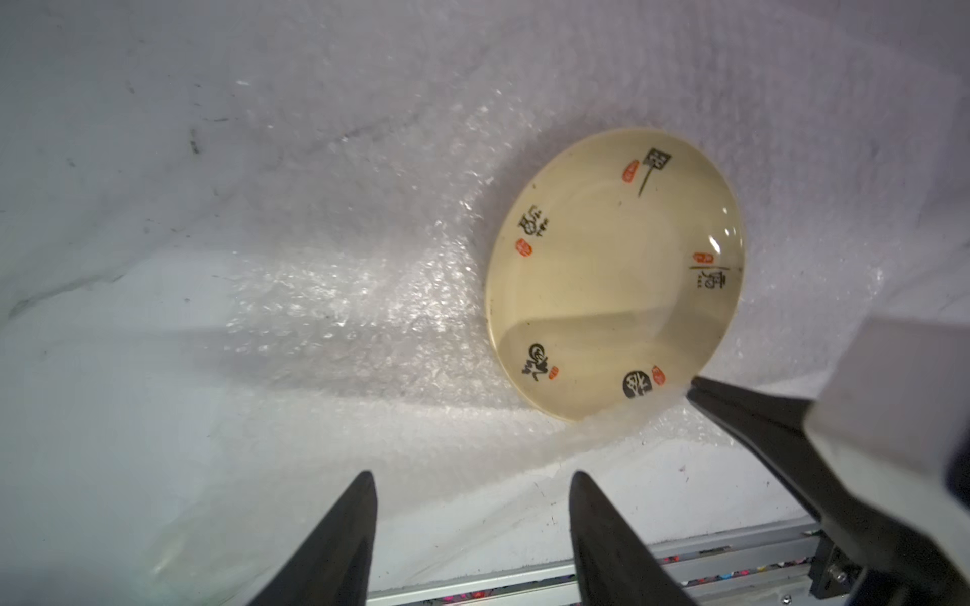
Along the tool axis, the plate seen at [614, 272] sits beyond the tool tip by 0.122 meters.
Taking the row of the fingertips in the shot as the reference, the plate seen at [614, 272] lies above it.
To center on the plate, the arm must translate right.
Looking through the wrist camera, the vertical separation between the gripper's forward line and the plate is 0.010 meters up.
